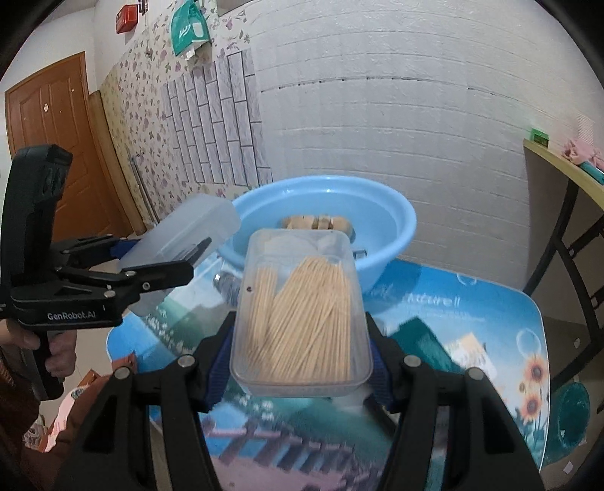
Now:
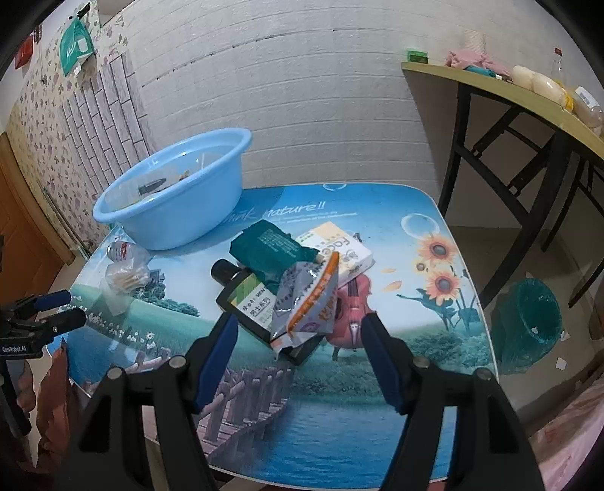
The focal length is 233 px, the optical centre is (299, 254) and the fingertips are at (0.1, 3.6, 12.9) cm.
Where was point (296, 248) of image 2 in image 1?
[449, 363]
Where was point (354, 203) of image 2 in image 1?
[483, 307]
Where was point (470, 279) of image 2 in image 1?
[549, 403]
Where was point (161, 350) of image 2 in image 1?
[281, 425]
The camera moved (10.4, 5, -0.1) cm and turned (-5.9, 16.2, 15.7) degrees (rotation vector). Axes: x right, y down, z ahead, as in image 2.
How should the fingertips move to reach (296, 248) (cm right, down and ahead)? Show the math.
In image 1: (449, 363)
Lens distortion: too large to triangulate
Estimated depth ≈ 19.9 cm
Right of the camera = (x − centre x) × depth / focal length = (296 − 299) × 19.9 / 233 = -0.3 cm
Down from the camera = (y − centre y) × depth / focal length = (248 − 254) × 19.9 / 233 = -0.5 cm
From the fingertips = (right, down, depth) − fingertips = (-0.3, -0.5, 19.9) − (0.1, 3.6, 12.9) = (-0.4, -4.1, 7.0) cm
Between the fingers? no
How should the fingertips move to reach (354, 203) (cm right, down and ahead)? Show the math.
In image 1: (483, 307)
Lens distortion: too large to triangulate
Estimated depth ≈ 29.3 cm
Right of the camera ≈ 7.2 cm
Down from the camera ≈ -6.7 cm
From the fingertips = (right, down, depth) − fingertips = (7.2, -6.7, 29.3) − (0.1, 3.6, 12.9) = (7.1, -10.3, 16.4) cm
Between the fingers? no
